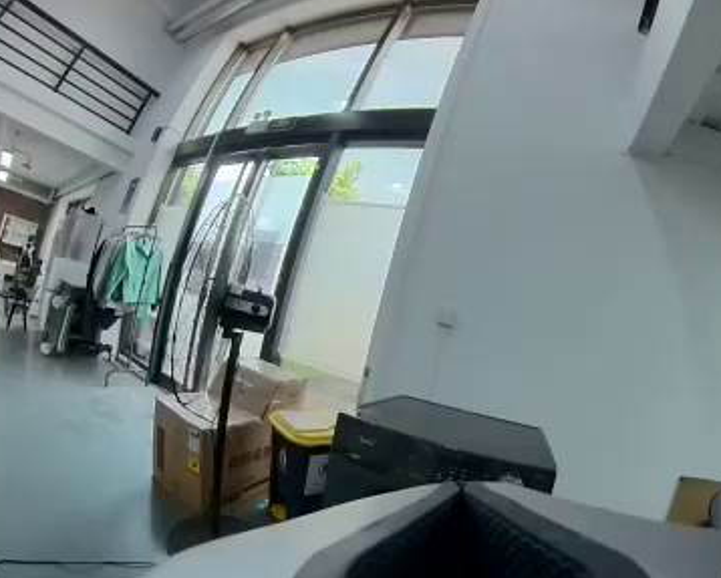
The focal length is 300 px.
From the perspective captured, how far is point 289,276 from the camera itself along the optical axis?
2.345 meters

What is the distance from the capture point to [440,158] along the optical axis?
5.592 feet

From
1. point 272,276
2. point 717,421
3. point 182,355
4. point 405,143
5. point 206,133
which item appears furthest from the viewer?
point 206,133

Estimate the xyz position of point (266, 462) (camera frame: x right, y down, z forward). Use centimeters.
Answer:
(-58.7, 95.9, 162.4)

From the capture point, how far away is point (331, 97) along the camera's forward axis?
107.41 inches

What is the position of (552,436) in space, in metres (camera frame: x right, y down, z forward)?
(0.845, 0.666, 1.078)

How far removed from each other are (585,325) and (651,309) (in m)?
0.351

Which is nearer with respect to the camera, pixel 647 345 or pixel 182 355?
pixel 647 345

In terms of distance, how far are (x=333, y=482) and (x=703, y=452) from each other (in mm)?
1660

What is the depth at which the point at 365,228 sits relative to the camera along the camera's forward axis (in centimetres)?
216.2

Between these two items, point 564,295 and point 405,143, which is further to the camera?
point 405,143

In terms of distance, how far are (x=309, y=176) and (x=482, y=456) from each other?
247.7 centimetres

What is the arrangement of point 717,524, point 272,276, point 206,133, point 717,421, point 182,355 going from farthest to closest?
point 206,133, point 182,355, point 272,276, point 717,421, point 717,524

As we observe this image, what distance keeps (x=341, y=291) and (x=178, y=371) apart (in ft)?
6.343

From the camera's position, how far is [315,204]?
239.9 cm

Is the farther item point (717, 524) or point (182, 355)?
point (182, 355)

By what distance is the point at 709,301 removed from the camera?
32.88 inches

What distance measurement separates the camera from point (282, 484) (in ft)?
4.495

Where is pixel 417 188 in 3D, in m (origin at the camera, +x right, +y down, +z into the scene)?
(0.302, -0.576, 1.696)

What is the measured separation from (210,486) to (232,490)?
6.13 inches

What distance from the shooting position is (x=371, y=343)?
1.594 meters

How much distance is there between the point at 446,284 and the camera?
1504mm

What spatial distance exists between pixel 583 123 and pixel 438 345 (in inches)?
59.55
